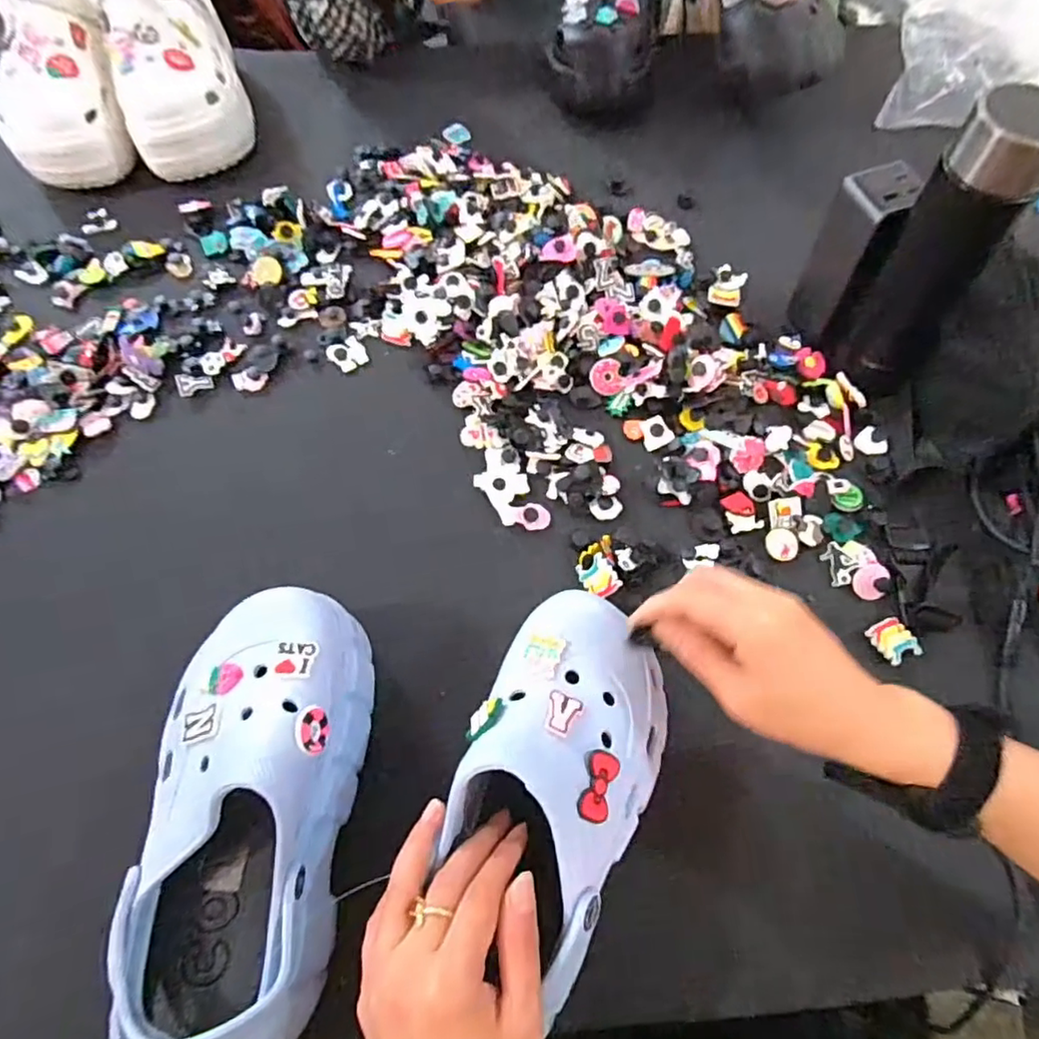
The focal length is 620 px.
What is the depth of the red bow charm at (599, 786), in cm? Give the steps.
Edge pixels: (604, 751), (591, 823)
True span ≈ 3.8 cm
Apparent span = √((604 − 591)² + (823 − 751)²) = 73 px
Distance = focal length × true span / apparent span = 620 × 3.8 / 73 = 32.3 cm
